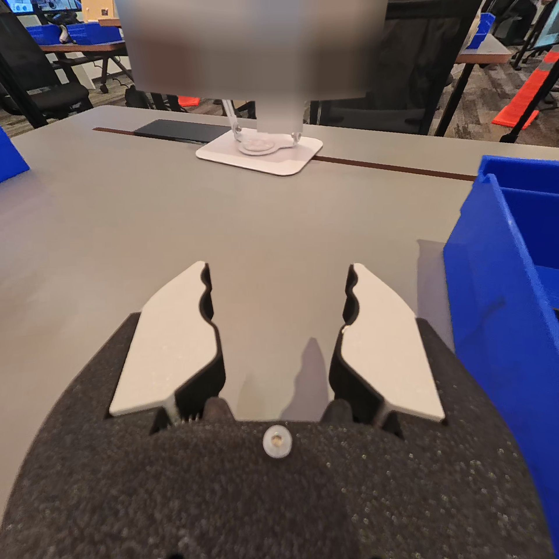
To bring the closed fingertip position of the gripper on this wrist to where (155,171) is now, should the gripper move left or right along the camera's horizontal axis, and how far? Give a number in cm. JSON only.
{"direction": "left", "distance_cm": 23.2}

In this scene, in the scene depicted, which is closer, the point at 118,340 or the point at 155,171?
the point at 118,340

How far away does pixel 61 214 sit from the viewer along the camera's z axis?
1.175 feet

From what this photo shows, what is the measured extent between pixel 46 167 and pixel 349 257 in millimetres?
608

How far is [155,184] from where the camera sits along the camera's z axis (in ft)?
1.333

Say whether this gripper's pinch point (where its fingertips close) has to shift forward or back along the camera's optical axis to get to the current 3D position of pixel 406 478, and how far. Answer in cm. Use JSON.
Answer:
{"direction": "back", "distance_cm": 9.9}

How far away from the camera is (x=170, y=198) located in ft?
1.228

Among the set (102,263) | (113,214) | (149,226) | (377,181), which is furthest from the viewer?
(377,181)

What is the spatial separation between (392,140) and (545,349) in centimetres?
51.0

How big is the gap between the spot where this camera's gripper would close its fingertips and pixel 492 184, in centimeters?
18.1

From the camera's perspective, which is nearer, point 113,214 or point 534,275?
point 534,275

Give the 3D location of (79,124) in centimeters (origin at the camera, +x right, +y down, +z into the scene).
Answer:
(-53.0, -41.2, 62.3)

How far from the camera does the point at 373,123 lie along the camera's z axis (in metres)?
1.060

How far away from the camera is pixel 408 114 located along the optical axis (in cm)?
100.7

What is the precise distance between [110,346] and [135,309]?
19.5 centimetres

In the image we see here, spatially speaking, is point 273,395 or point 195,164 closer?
point 273,395

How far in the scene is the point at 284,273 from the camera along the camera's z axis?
26.6 cm

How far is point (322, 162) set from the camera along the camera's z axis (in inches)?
17.15

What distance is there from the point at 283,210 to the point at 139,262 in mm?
202

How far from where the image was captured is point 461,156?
0.430 meters

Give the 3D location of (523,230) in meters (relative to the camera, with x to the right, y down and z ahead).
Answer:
(0.246, -0.050, 0.237)

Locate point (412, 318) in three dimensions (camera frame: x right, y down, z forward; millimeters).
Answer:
(50, 14, 88)

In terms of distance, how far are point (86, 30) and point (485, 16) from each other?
8.286ft

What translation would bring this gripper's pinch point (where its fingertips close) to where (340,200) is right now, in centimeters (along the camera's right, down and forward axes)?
(9.3, -11.1, 21.1)

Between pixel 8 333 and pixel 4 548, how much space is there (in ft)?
0.958

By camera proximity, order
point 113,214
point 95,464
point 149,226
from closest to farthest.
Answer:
point 95,464
point 149,226
point 113,214

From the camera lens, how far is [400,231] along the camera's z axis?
304mm
